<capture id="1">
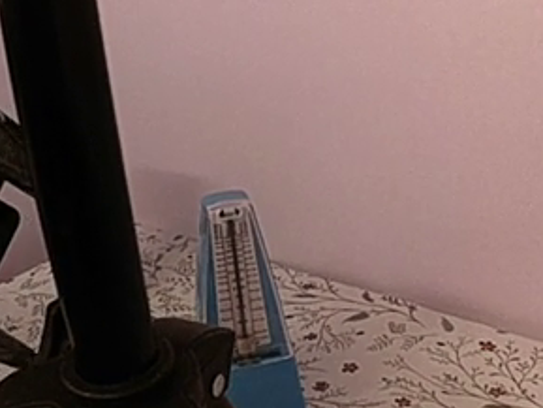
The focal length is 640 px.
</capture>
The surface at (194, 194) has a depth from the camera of 901 millimetres.
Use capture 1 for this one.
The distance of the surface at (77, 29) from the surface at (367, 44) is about 589 millimetres.
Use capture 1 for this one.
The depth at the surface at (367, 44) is 659 millimetres.
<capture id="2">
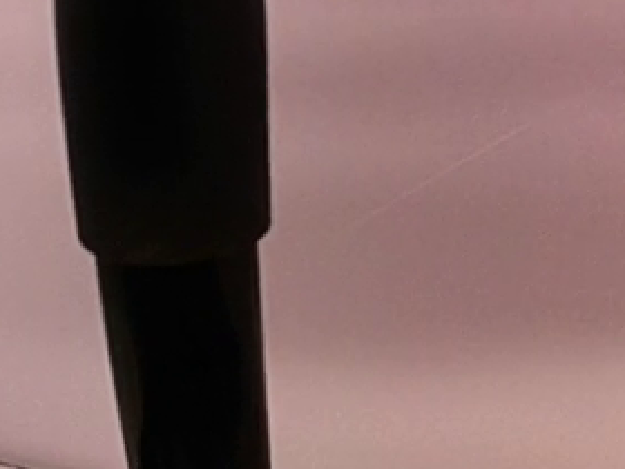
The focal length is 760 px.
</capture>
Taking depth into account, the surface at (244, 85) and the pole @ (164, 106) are 8 millimetres apart.
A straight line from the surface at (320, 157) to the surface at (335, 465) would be 228 millimetres long.
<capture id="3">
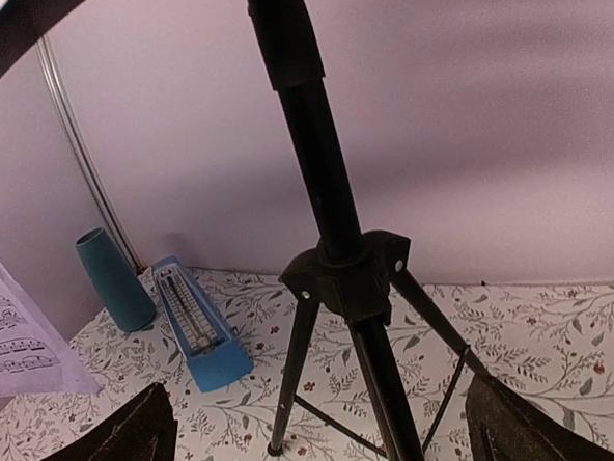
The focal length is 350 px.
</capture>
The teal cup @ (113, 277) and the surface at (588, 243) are 835 millimetres apart.
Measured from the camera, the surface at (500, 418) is 76 millimetres away.
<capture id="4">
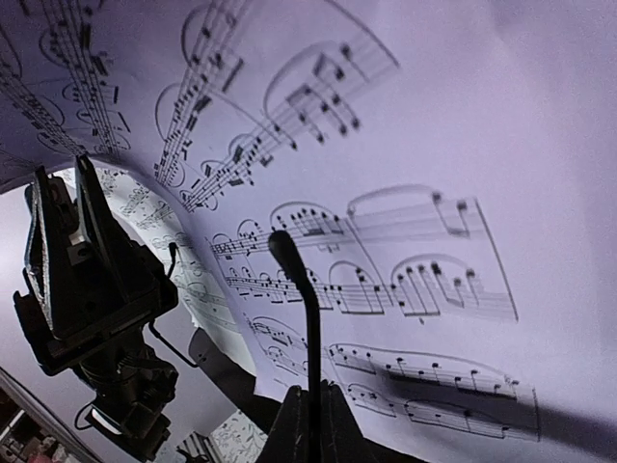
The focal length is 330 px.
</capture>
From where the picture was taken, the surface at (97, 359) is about 171 millimetres away.
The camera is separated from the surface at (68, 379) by 642 millimetres.
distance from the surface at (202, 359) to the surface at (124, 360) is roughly 107 millimetres
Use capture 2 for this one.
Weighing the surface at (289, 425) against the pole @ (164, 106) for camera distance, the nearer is the pole @ (164, 106).
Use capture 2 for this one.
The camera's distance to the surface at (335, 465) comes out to 535 millimetres.
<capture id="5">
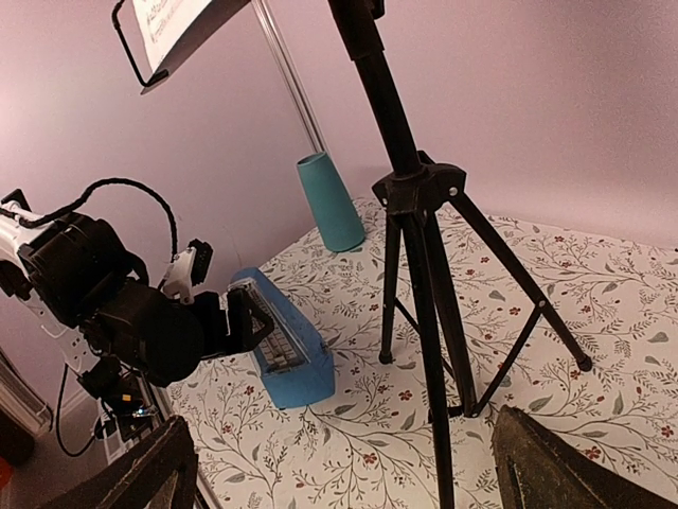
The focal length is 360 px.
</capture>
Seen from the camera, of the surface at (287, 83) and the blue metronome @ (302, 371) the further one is the surface at (287, 83).
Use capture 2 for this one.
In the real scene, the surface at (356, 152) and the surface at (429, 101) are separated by 54 millimetres, point to point.
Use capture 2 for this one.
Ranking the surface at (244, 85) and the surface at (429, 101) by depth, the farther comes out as the surface at (429, 101).
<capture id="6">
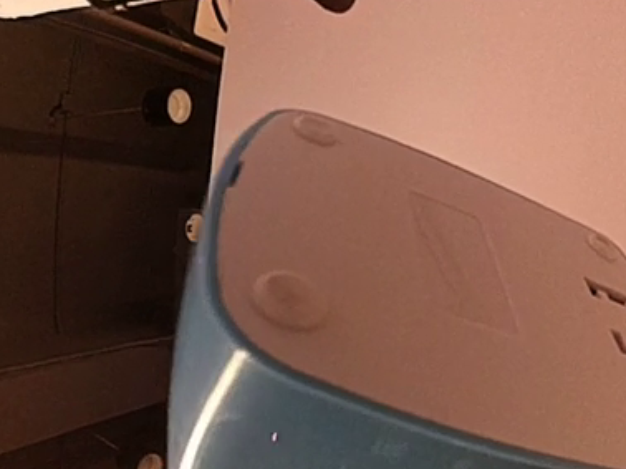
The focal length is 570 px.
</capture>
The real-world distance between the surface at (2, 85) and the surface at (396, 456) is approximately 2888 millimetres.
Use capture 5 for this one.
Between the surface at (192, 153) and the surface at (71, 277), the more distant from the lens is the surface at (192, 153).
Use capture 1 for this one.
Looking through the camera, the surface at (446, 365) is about 603 millimetres away.
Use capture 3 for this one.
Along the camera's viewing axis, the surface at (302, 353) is 225 millimetres out.
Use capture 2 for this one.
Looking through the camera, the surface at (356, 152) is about 451 millimetres away.
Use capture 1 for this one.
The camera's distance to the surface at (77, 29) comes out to 103 millimetres.
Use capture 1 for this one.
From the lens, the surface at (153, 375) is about 130 millimetres away.
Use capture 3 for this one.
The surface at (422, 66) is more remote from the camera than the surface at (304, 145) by 273 millimetres.
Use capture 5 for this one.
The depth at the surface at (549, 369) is 377 millimetres.
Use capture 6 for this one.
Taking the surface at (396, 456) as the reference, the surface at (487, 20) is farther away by 634 millimetres.
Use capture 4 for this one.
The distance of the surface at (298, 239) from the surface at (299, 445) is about 56 millimetres.
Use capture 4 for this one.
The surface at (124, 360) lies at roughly 185 millimetres from the camera.
